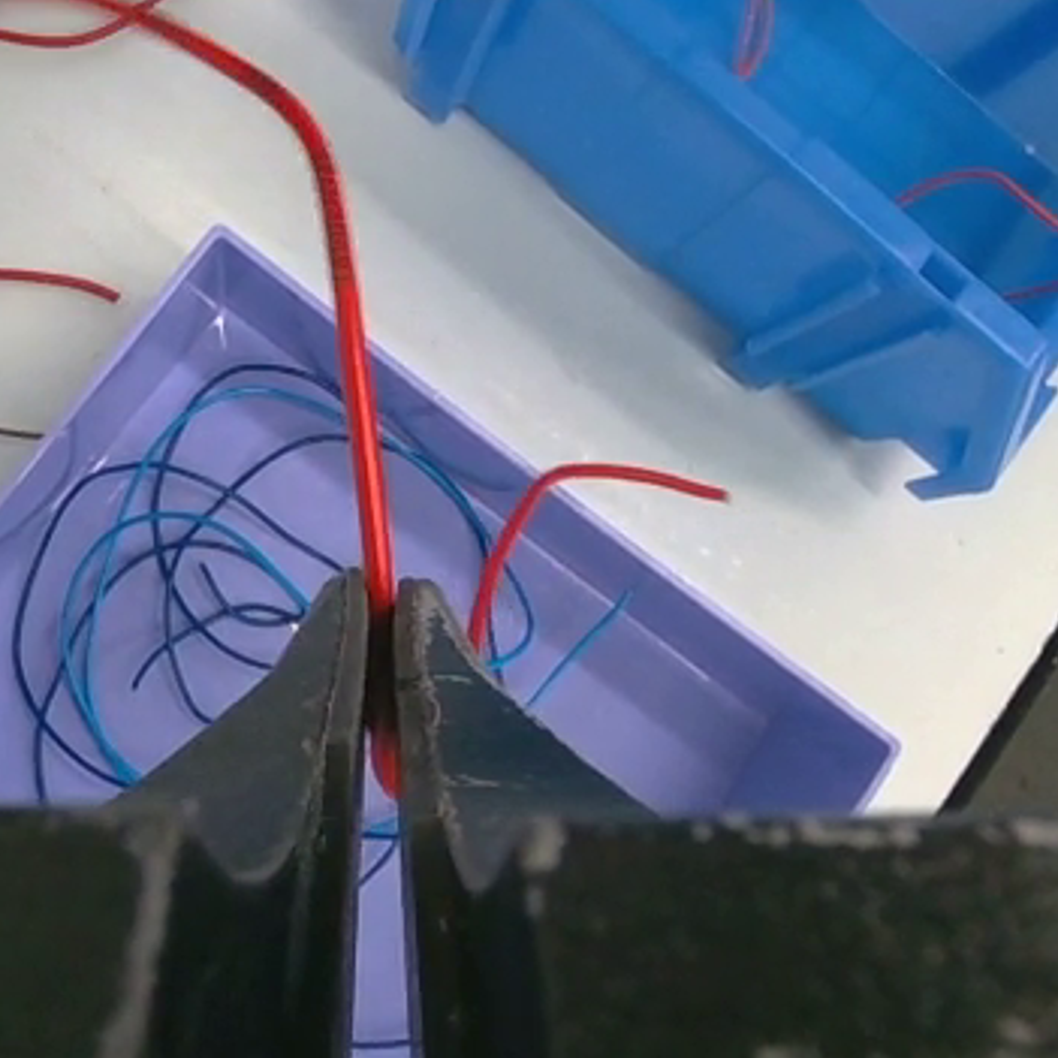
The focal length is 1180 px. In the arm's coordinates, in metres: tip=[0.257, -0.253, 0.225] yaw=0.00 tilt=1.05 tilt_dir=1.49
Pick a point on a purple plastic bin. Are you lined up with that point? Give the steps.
Purple plastic bin: at (679, 703)
Spot straight below the gripper: (296, 641)
Offset right in the image ≈ 0.121 m
Offset up in the image ≈ -0.020 m
Image right, in the arm's axes = (cos(yaw), sin(yaw)) = (cos(0.00), sin(0.00)) = (1.000, 0.000)
Image up, in the arm's axes = (-sin(yaw), cos(yaw)) = (0.000, 1.000)
Move = offset right × image right + offset up × image up = 0.121 × (1.000, 0.000) + (-0.020) × (0.000, 1.000) = (0.121, -0.020) m
Target = tip + move = (0.257, -0.253) + (0.121, -0.020) = (0.378, -0.273) m
Distance to move = √(0.121² + (-0.020)²) = 0.123 m
Lined up (within 0.02 m)? 0.123 ≥ 0.02, so no
